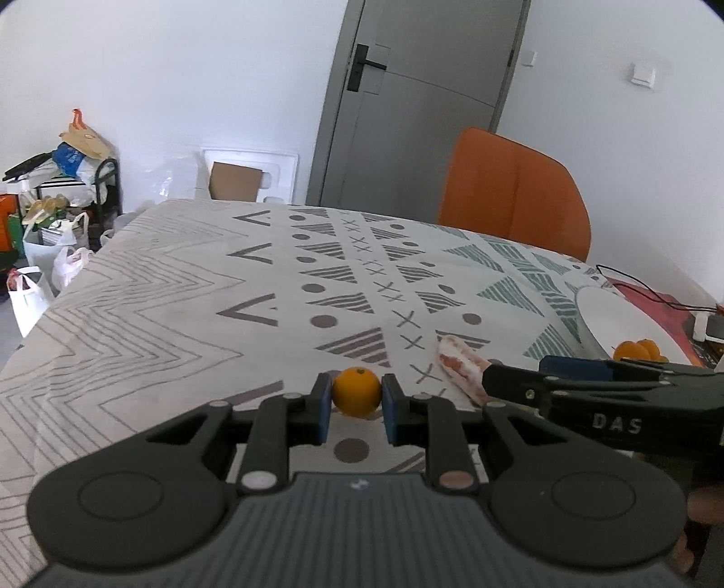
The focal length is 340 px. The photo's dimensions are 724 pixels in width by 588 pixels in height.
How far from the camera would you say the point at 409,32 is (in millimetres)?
1160

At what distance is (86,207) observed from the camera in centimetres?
112.9

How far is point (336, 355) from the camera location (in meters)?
0.21

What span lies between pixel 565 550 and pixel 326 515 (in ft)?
0.14

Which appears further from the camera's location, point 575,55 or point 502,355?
point 575,55

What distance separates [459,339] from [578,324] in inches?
5.10

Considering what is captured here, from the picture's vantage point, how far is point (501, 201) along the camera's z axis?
0.71m

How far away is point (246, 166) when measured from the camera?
141.0cm

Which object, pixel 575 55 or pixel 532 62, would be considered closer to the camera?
pixel 575 55

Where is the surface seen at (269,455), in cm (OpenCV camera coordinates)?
(-2.0, 3.4, 6.8)

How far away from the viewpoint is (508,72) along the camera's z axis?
1300 millimetres

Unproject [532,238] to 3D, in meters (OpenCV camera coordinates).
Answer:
(0.438, -0.164, 0.765)

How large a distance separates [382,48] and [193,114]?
2.969ft

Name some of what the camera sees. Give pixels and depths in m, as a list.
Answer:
- patterned tablecloth (180,289): 0.233 m

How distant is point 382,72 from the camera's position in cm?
127.0

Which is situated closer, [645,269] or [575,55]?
[645,269]

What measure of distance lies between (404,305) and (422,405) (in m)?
0.17

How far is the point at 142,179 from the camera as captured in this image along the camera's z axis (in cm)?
128.9
